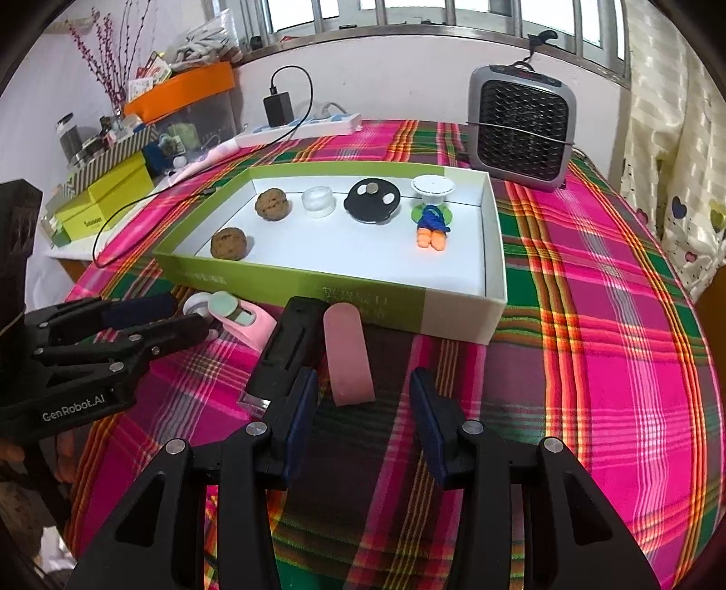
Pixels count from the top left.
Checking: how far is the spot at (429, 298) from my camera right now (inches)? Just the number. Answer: 4.8
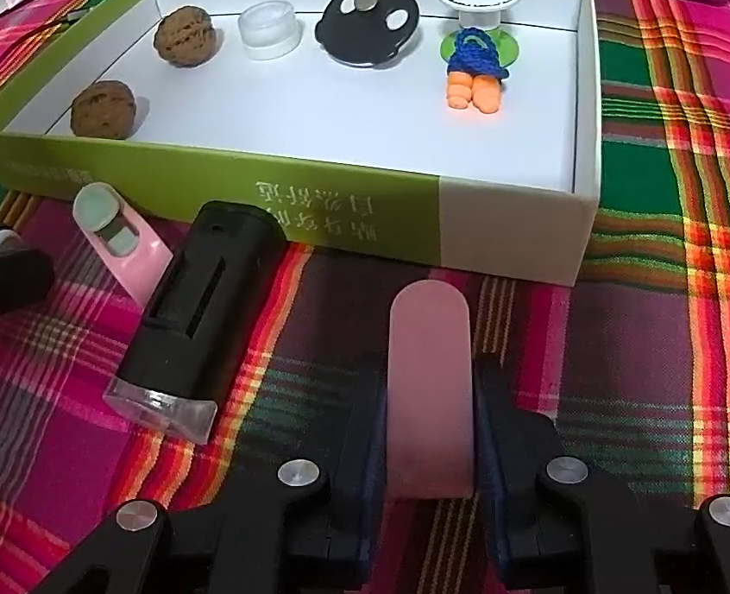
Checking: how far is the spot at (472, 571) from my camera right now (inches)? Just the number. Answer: 4.1
